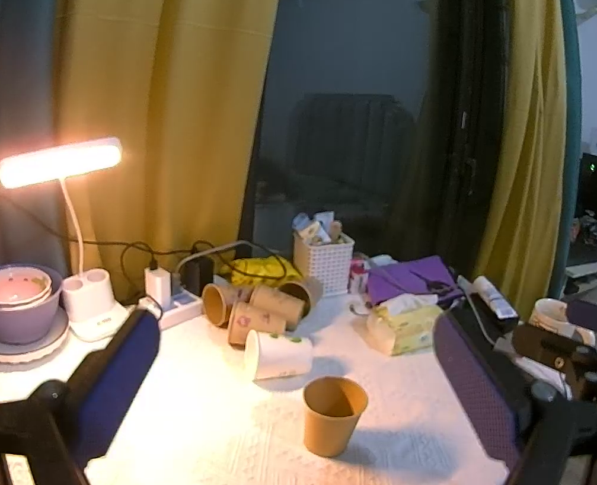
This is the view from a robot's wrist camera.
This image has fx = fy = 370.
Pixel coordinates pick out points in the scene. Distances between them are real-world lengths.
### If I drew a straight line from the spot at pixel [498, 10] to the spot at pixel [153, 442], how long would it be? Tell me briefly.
Approximately 59.8 in.

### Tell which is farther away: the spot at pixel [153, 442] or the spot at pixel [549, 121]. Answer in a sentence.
The more distant is the spot at pixel [549, 121].

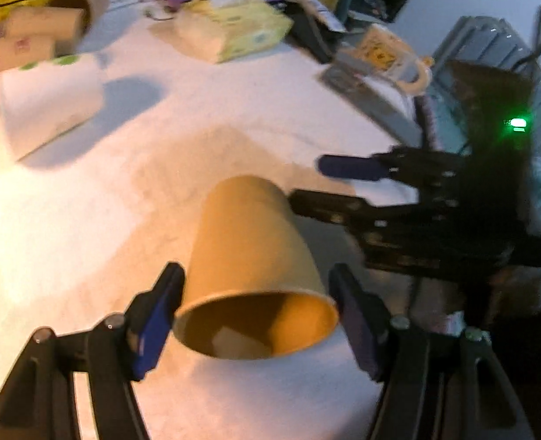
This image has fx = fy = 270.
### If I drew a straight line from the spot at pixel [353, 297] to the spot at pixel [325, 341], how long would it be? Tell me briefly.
Approximately 3.9 in.

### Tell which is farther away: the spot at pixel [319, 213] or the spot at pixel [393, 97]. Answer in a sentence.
The more distant is the spot at pixel [393, 97].

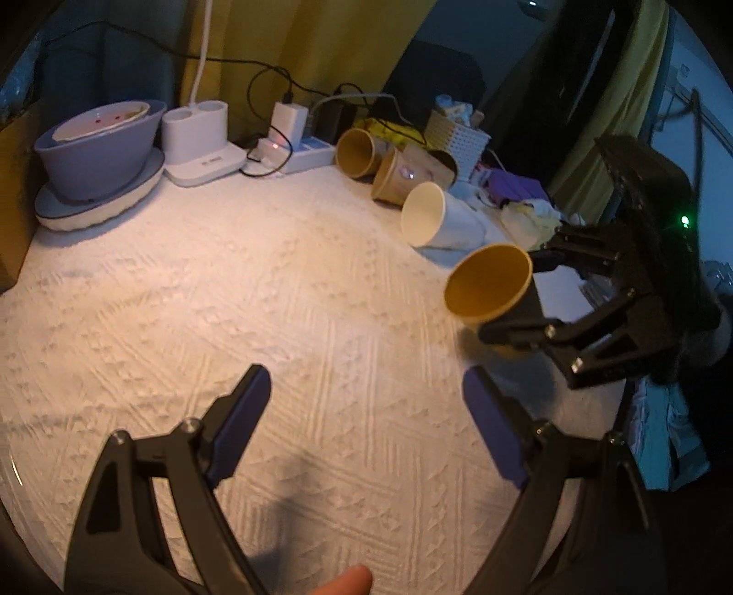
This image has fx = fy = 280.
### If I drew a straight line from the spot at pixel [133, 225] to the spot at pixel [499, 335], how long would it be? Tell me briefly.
Approximately 12.5 in.

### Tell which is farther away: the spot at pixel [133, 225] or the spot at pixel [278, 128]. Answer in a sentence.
The more distant is the spot at pixel [278, 128].

